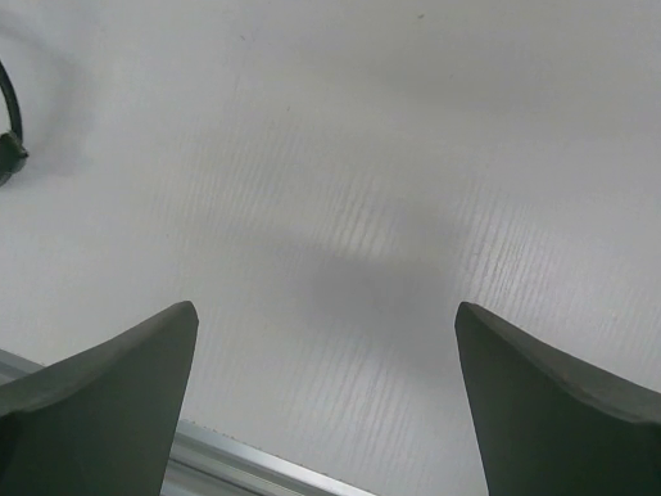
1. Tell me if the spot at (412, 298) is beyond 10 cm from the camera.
Yes
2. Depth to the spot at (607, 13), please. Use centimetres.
Seen from the camera, the spot at (607, 13) lies at a depth of 26 cm.
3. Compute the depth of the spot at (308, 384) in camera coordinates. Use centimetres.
Relative to the camera, the spot at (308, 384) sits at a depth of 28 cm.
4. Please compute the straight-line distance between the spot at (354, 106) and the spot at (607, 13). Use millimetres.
Measured point to point, the spot at (354, 106) and the spot at (607, 13) are 135 mm apart.
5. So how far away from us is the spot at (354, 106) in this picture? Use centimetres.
The estimated depth of the spot at (354, 106) from the camera is 28 cm.
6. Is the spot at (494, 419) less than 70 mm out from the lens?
No
